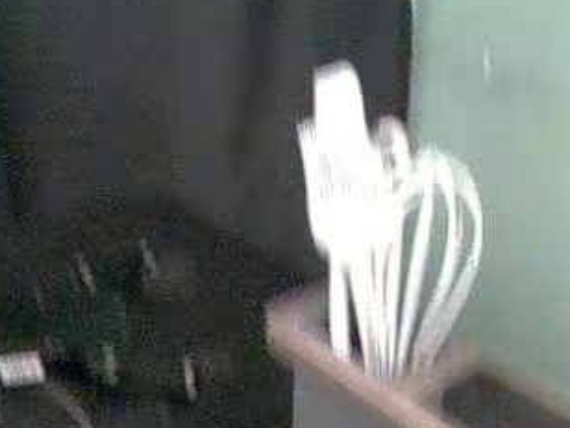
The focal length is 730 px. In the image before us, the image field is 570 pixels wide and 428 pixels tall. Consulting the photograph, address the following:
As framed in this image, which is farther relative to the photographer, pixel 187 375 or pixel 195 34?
pixel 195 34

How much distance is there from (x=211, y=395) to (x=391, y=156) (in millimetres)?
288

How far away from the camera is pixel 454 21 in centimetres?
89.3

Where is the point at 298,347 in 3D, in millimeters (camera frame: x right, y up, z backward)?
(6, -58, -312)

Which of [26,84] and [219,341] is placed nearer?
[219,341]

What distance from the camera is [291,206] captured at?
3.298ft

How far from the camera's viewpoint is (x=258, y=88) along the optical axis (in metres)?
0.92

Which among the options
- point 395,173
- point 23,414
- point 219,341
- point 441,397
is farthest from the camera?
point 219,341

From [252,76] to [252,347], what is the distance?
0.42m

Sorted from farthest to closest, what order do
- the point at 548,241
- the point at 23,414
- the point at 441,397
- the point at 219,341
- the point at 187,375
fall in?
1. the point at 548,241
2. the point at 219,341
3. the point at 23,414
4. the point at 187,375
5. the point at 441,397

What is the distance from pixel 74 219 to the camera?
2.777 ft

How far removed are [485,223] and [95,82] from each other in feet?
1.62

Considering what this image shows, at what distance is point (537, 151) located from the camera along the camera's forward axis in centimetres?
84.1

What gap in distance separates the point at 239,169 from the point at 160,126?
122 mm

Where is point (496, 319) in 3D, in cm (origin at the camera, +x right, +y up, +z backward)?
(27.9, -13.9, -93.7)

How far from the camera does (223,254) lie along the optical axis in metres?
0.77

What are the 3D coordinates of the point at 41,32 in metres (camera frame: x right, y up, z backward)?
(-0.244, 0.180, -0.776)

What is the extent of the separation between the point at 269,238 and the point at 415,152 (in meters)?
0.23

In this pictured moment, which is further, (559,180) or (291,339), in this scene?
(559,180)

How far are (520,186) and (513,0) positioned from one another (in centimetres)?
20.8

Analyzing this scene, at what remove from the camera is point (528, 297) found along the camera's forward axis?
0.89 meters

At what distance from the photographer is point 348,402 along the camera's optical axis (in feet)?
1.00

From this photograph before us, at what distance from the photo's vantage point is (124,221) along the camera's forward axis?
2.780ft
